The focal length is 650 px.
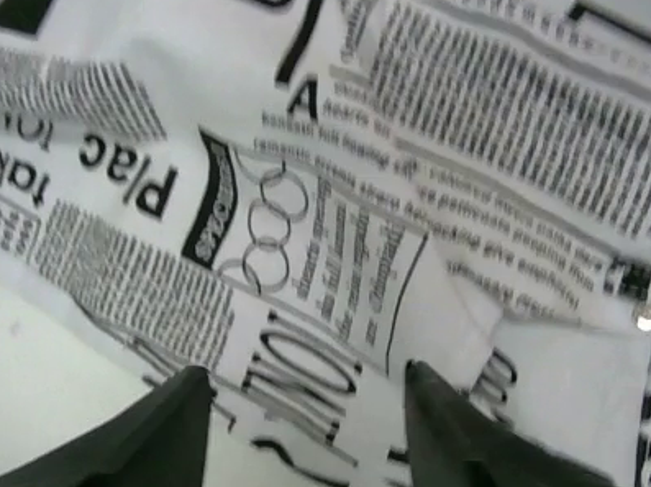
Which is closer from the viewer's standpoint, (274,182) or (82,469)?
(82,469)

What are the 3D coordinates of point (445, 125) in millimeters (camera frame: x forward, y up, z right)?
(224, 40, 41)

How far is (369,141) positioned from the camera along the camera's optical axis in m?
0.209

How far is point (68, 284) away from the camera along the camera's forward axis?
278mm

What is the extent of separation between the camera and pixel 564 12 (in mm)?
221

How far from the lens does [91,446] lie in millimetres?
94

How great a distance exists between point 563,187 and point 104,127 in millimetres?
174

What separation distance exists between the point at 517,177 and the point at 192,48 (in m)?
0.117

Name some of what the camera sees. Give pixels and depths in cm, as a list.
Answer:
- waist cloth (491,110): 22.2 cm

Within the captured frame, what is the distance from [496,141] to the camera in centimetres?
22.2

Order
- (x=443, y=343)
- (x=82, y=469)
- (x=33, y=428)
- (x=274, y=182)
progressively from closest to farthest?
1. (x=82, y=469)
2. (x=443, y=343)
3. (x=274, y=182)
4. (x=33, y=428)

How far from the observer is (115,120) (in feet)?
0.837

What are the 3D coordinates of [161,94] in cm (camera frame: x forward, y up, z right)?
(24.1, 5.4, -6.0)

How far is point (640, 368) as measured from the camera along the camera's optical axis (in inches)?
8.18

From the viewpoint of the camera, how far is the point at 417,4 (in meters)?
0.229

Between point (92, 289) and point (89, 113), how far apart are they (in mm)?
72

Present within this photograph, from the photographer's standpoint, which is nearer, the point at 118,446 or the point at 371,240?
the point at 118,446

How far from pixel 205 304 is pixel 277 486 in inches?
3.01
